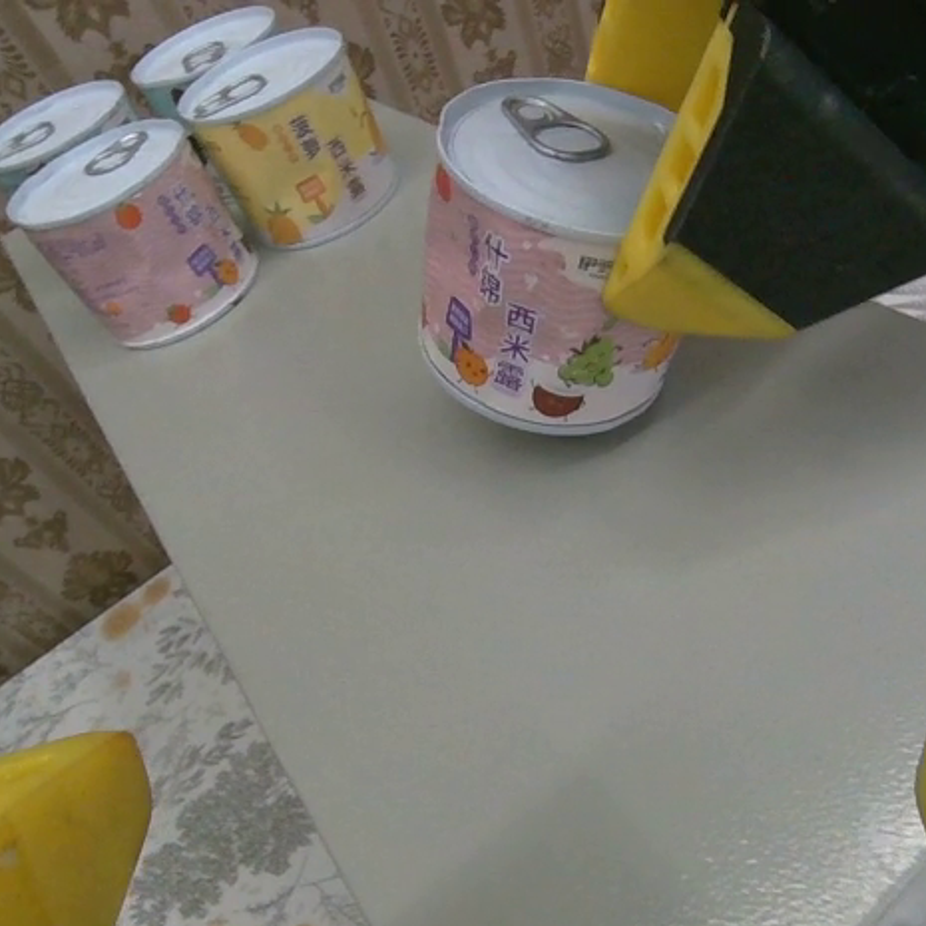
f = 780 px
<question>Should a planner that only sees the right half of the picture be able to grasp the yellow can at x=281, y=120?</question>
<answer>No</answer>
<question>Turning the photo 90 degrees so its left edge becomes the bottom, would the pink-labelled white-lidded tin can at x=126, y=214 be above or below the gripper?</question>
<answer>Below</answer>
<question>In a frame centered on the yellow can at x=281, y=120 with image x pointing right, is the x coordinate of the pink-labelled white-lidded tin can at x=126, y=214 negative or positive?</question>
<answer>Negative</answer>
